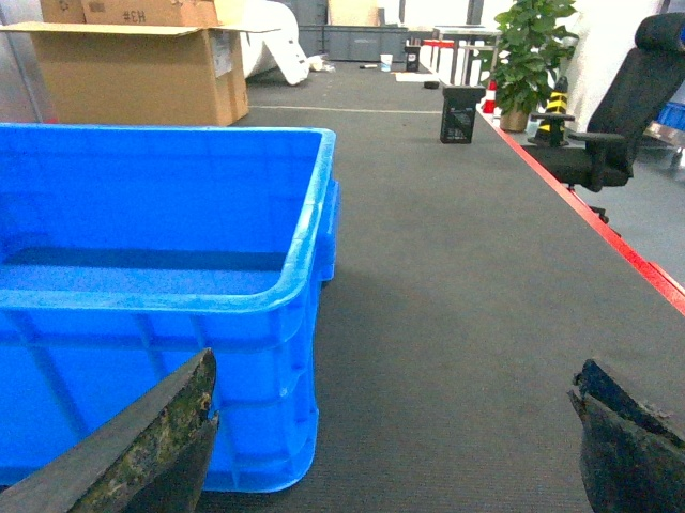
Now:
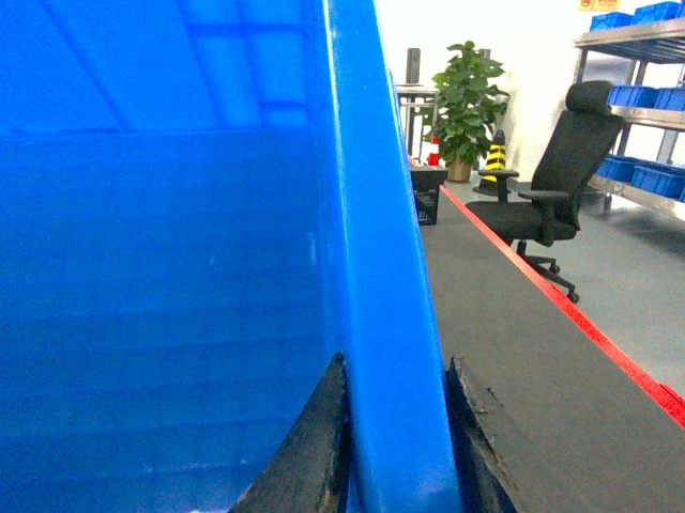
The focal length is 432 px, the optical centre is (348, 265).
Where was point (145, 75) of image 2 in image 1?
out of view
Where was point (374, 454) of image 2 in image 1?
moved
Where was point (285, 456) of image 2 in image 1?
on the gripper
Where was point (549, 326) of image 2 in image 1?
[559, 220]
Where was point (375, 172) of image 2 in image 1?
out of view
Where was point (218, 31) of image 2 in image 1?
out of view
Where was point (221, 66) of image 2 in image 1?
out of view
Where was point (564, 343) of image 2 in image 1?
[569, 232]
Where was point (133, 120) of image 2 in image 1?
out of view
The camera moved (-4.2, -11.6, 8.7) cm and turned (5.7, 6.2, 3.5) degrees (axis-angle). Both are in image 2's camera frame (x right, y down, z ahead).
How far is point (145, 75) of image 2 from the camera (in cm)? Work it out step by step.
In image 1: out of view, so can't triangulate
Depth by eye ≈ 24.0 cm
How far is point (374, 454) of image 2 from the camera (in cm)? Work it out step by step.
In image 1: it moved, so can't triangulate
Depth by eye ≈ 6.9 cm
